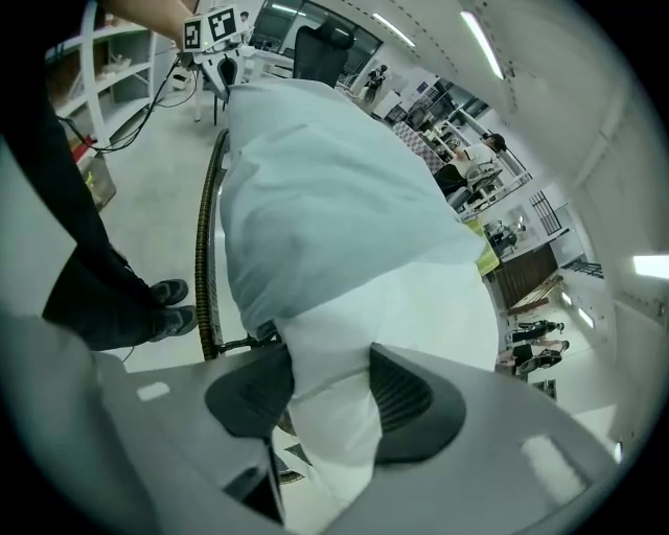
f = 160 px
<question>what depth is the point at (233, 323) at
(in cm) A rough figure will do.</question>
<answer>Measured from the camera, the point at (233, 323) is 67 cm away.</answer>
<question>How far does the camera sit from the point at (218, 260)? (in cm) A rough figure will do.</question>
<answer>The range from the camera to the point at (218, 260) is 74 cm.</answer>
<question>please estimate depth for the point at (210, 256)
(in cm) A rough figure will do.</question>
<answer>From the viewpoint of this photo, the point at (210, 256) is 17 cm away.</answer>
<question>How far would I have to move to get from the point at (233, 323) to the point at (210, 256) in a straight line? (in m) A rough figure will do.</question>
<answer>Measured in 3D, the distance from the point at (233, 323) to the point at (210, 256) is 0.66 m.</answer>
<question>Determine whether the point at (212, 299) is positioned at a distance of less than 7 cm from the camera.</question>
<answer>nope</answer>
